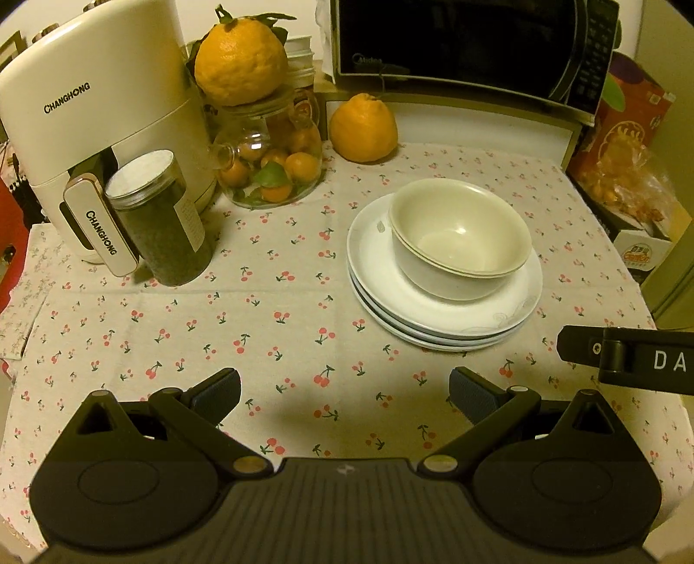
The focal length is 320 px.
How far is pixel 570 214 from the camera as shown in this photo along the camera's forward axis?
370mm

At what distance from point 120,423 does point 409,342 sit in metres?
0.223

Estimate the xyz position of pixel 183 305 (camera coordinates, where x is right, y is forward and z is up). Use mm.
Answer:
(-154, 282, -10)

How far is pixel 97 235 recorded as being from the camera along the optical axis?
22.8 centimetres

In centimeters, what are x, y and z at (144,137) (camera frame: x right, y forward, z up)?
(-19.3, 24.0, 15.2)

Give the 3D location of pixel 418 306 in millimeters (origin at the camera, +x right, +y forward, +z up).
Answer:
(61, 262, -10)

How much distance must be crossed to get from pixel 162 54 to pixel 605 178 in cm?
82.7

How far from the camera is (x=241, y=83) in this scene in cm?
24.5

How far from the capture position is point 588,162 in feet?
1.815

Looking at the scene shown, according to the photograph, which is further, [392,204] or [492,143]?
[492,143]

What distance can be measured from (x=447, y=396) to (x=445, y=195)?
17.0 cm

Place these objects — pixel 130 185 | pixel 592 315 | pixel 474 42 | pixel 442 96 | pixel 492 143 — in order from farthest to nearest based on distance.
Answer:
pixel 492 143 > pixel 442 96 > pixel 474 42 > pixel 592 315 > pixel 130 185

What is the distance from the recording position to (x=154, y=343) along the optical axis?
256 millimetres

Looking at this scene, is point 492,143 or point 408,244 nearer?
point 408,244

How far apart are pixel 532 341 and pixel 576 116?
49.9cm

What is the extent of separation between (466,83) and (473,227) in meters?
0.264

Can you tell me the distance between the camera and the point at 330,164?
0.417 meters

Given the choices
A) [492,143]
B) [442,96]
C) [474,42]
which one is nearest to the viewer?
[474,42]

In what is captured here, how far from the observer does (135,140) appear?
23.5 centimetres

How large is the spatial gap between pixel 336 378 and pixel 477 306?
13.2cm

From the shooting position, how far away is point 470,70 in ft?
1.134

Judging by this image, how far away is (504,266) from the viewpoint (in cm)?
23.1

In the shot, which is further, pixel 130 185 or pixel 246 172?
pixel 246 172
